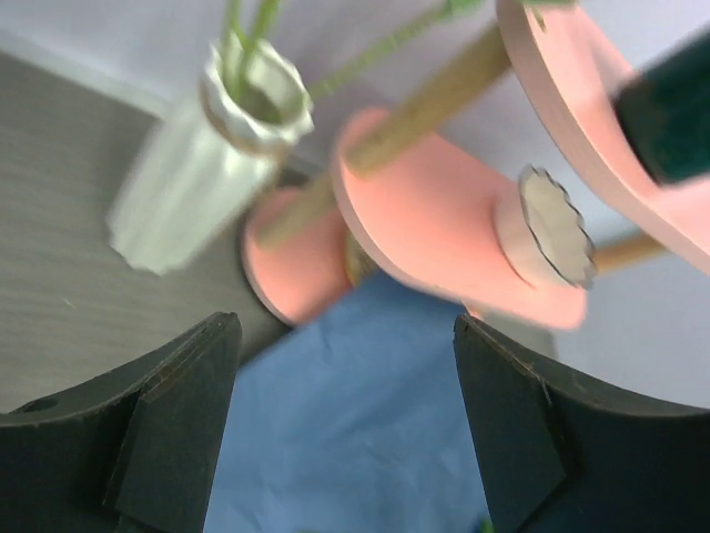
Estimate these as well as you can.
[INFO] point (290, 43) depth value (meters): 0.446
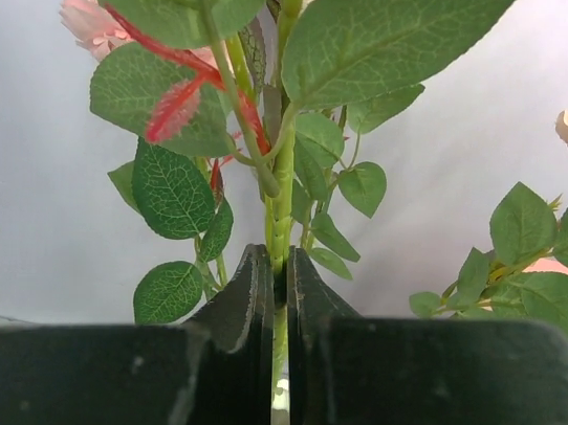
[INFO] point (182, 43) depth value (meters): 0.081
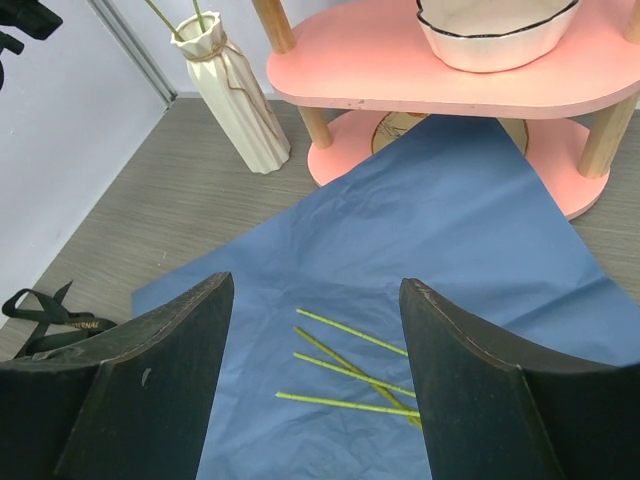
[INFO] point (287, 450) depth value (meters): 0.415
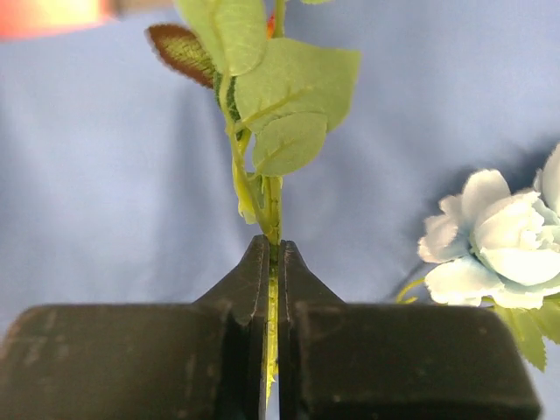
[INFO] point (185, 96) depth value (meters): 0.244
